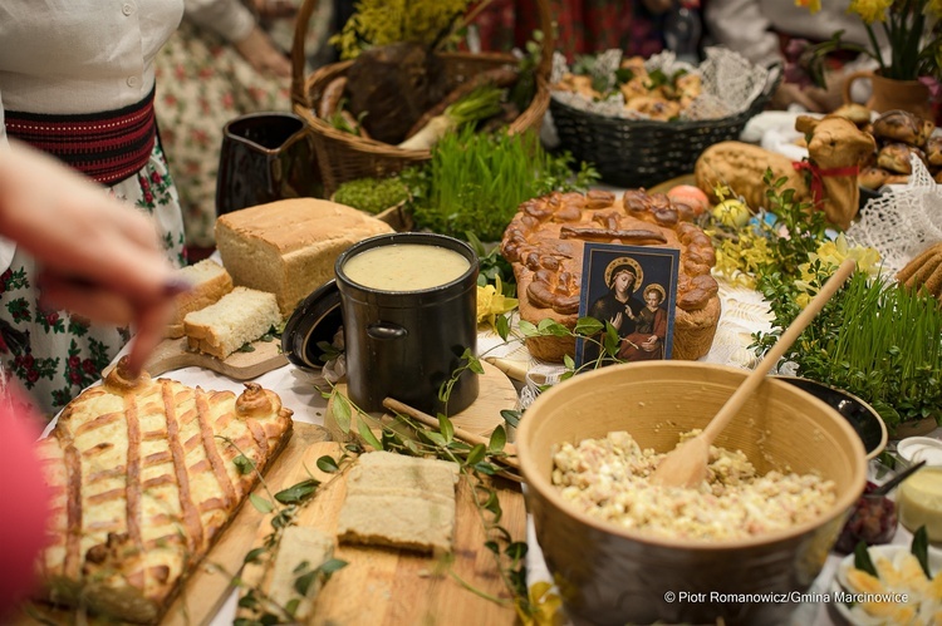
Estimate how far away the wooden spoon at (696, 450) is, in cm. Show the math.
Opposite edges: (855, 262), (654, 483)
True span across the view: about 40.3 cm
Apparent span = sqrt((855 - 654)^2 + (483 - 262)^2) = 299 px
Focal length: about 830 px
Distance = focal length * true span / apparent span = 830 * 40.3 / 299 = 111.9 cm
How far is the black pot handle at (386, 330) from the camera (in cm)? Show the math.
Opposite edges: (366, 331), (407, 331)
True span across the view: about 6.4 cm
Apparent span = 407 - 366 = 41 px
Distance = focal length * true span / apparent span = 830 * 6.4 / 41 = 129.6 cm
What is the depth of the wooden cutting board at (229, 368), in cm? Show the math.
Opposite edges: (149, 359), (288, 361)
True span across the view: about 27.8 cm
Apparent span = sqrt((288 - 149)^2 + (361 - 359)^2) = 139 px
Distance = focal length * true span / apparent span = 830 * 27.8 / 139 = 166.0 cm
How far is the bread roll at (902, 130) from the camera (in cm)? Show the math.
Opposite edges: (873, 121), (932, 133)
True span across the view: about 15.5 cm
Apparent span = sqrt((932 - 873)^2 + (133 - 121)^2) = 60 px
Distance = focal length * true span / apparent span = 830 * 15.5 / 60 = 214.4 cm
